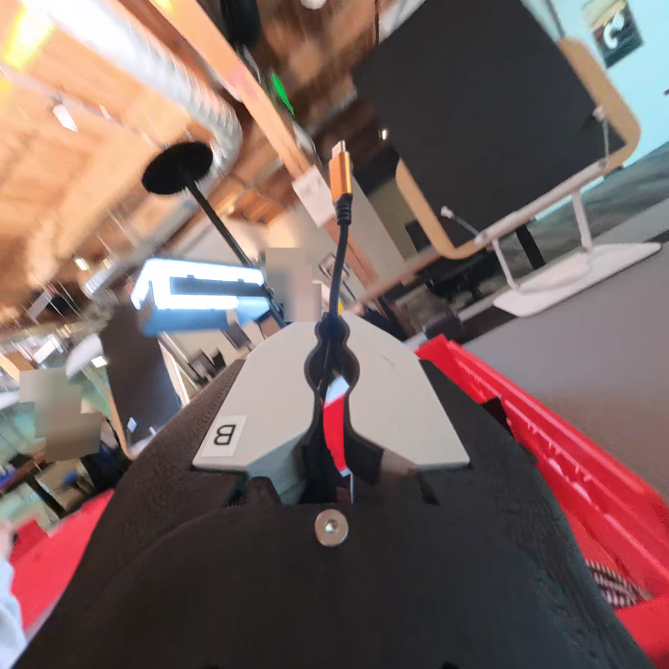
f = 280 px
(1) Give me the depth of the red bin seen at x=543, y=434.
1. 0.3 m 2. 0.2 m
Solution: 2
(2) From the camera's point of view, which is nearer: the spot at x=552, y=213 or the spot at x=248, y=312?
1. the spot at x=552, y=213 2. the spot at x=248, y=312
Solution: 2
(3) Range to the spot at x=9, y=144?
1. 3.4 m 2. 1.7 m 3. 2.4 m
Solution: 3
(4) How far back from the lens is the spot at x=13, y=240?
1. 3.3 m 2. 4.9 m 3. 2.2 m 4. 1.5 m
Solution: 1
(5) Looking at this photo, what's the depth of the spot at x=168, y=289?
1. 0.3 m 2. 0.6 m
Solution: 2
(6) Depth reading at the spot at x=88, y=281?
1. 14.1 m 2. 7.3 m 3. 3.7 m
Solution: 3
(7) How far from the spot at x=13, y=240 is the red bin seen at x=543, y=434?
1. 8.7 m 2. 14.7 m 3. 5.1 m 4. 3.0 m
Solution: 3
